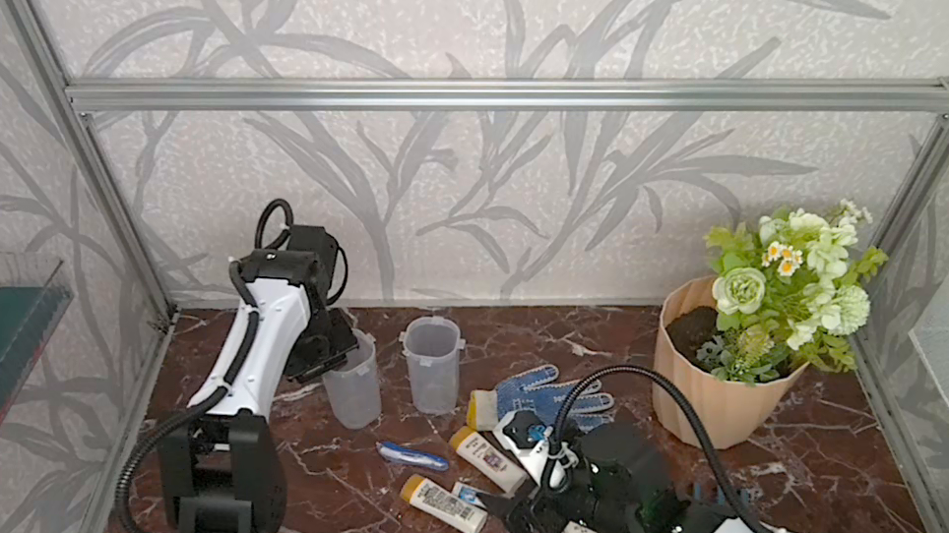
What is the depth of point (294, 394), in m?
1.114
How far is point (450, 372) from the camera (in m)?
1.024
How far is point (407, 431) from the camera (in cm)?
107.5
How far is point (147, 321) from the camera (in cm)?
124.7
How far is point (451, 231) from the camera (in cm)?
116.3
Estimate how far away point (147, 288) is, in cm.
117.3
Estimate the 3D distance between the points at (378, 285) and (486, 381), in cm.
27.3
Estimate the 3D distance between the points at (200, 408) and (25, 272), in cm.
43.5
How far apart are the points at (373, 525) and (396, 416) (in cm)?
18.1
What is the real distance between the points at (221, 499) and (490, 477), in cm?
43.9
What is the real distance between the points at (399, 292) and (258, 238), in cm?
34.0
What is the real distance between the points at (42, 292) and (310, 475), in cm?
41.9
